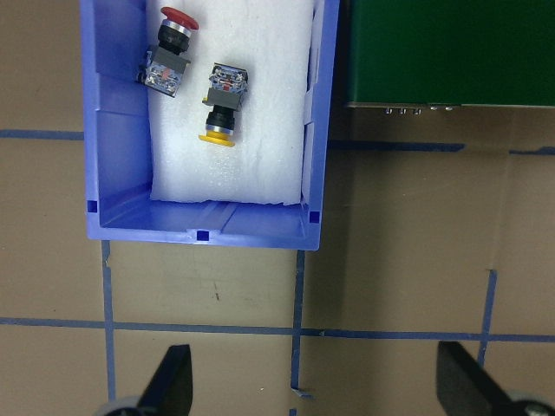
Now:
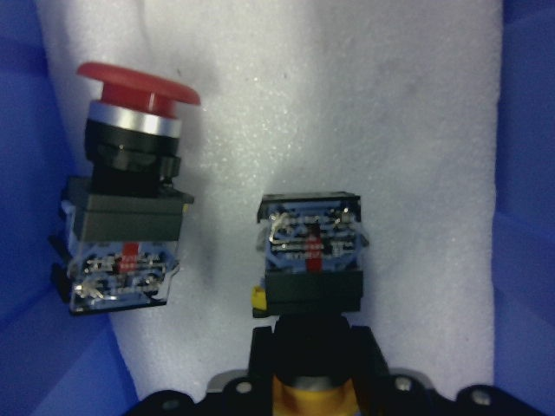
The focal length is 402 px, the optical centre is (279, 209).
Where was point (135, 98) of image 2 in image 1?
[177, 20]
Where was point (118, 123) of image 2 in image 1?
[171, 26]
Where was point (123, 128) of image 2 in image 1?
[172, 28]
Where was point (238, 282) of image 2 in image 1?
[202, 104]
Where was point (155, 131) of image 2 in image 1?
[182, 32]
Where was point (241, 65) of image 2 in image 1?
[216, 19]
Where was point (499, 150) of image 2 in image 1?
[308, 66]
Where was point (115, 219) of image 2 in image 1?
[164, 58]
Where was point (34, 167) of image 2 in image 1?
[137, 41]
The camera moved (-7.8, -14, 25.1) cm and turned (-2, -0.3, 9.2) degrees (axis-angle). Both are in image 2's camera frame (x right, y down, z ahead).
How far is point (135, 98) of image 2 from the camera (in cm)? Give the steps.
In image 1: (177, 20)
Lens distortion: small
With the camera's turn undone = (177, 20) rotated by (2, 0.3, -9.2) degrees = (147, 22)
Disparity in y = 22 − 98 = -76 px
Pixels from centre = 22 − 209 = -187 px
Depth = (focal length × move down − pixels from centre × move ahead) / disparity = (402 × (-14) − (-187) × 25.1) / (-76) = (-5628 − (-4693.7)) / (-76) = -934.3 / (-76) = 12.3 cm
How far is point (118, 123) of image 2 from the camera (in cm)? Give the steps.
In image 1: (171, 26)
Lens distortion: small
With the camera's turn undone = (171, 26) rotated by (2, 0.3, -9.2) degrees = (142, 29)
Disparity in y = 29 − 123 = -94 px
Pixels from centre = 29 − 209 = -180 px
Depth = (focal length × move down − pixels from centre × move ahead) / disparity = (402 × (-14) − (-180) × 25.1) / (-94) = (-5628 − (-4518)) / (-94) = -1110 / (-94) = 11.8 cm
